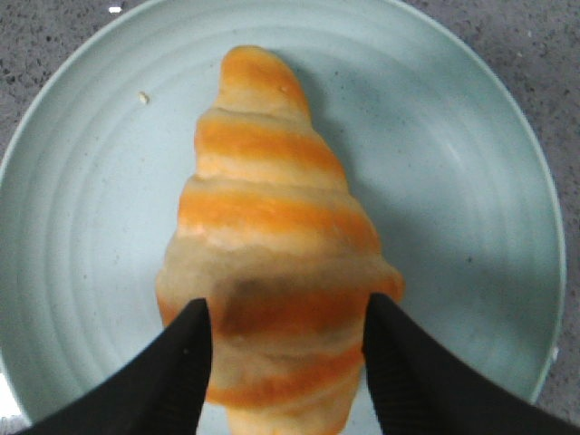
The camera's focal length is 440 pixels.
Depth to the surface at (340, 43), please. Answer in cm. Number only. 17.8
What's the distance between the surface at (340, 43) and the surface at (132, 22), in cm? Number only. 7.8
Quick one: depth of the surface at (132, 22), in cm? Number only. 15.8
What distance separates the surface at (18, 17) from the camera, in cm? Number only. 18.2
